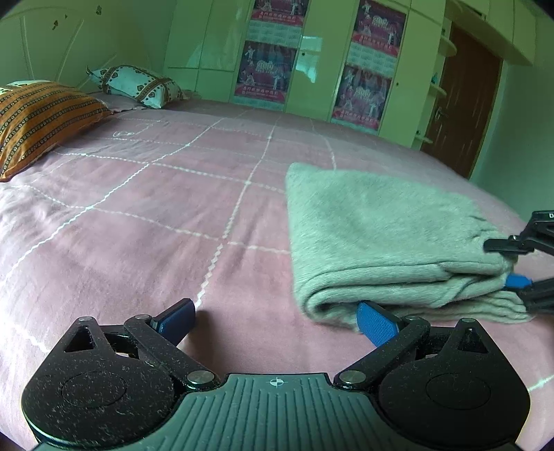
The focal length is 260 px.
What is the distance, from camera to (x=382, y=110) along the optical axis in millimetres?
1757

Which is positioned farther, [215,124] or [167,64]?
[167,64]

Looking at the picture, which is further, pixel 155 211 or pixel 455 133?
pixel 455 133

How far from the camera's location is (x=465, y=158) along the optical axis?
2.373 m

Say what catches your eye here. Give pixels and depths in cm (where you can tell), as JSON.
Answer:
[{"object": "white patterned pillow", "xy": [139, 85], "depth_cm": 74.1}, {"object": "brown door", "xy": [464, 101], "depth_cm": 199.3}, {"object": "orange striped pillow", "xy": [38, 121]}]

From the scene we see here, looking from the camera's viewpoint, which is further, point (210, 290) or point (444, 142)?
point (444, 142)

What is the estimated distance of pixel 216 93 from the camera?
5.695 ft

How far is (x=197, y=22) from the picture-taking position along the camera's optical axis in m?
1.393

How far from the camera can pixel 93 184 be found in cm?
27.3

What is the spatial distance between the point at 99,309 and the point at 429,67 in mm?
2414

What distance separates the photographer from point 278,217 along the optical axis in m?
0.284

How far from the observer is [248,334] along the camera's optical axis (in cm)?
14.5

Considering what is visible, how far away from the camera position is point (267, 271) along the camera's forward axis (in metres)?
0.198

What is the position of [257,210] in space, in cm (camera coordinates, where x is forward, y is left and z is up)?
(29.1, 2.0, 3.3)

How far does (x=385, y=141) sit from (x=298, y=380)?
146.9 cm

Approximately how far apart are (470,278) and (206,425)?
20.2cm

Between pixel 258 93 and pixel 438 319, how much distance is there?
1968 mm

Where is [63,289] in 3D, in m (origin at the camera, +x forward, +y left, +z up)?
(0.130, 0.143, -0.033)
